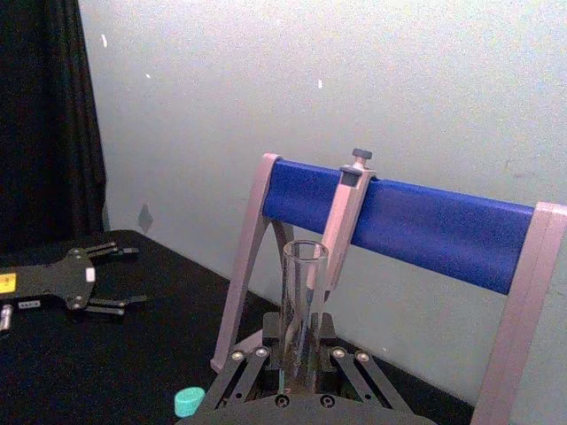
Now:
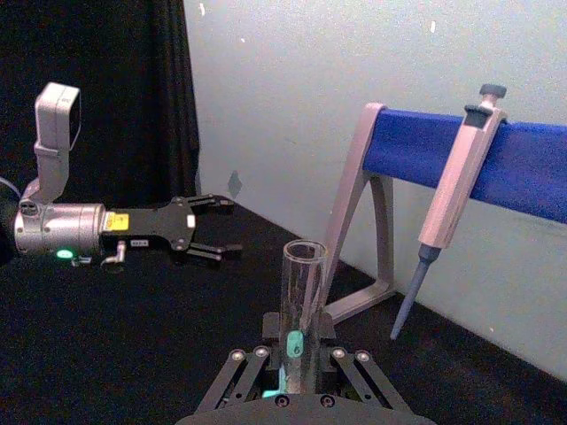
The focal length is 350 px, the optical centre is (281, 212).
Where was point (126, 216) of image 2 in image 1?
[13, 276]
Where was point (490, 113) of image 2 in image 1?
[360, 174]
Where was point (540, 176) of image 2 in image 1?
[402, 226]
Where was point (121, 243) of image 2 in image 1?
[7, 308]
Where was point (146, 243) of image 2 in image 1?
[38, 303]
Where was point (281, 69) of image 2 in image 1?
[187, 108]
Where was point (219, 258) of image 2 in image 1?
[121, 312]
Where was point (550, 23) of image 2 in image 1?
[406, 93]
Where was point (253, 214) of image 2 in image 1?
[165, 250]
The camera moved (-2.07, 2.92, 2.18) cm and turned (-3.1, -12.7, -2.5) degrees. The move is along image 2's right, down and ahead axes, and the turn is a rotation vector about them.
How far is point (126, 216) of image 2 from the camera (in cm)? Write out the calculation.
In image 1: (13, 276)
Lens distortion: small
Corrected for the turn = (13, 276) rotated by (3.1, 12.7, 2.5) degrees = (119, 241)
Shift in y = 241 - 216 = 25 px
Pixels from centre = 241 - 212 = 29 px
Depth = (focal length * move down - pixels from centre * move ahead) / shift = (350 * 2.92 - 29 * 2.18) / 25 = (1022 - 63.22) / 25 = 958.78 / 25 = 38.4 cm
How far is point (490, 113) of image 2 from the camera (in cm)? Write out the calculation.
In image 1: (360, 174)
Lens distortion: small
Corrected for the turn = (360, 174) rotated by (3.1, 12.7, 2.5) degrees = (451, 156)
Shift in y = 156 - 113 = 43 px
Pixels from centre = 156 - 212 = -56 px
Depth = (focal length * move down - pixels from centre * move ahead) / shift = (350 * 2.92 - (-56) * 2.18) / 43 = (1022 - (-122.08)) / 43 = 1144.08 / 43 = 26.6 cm
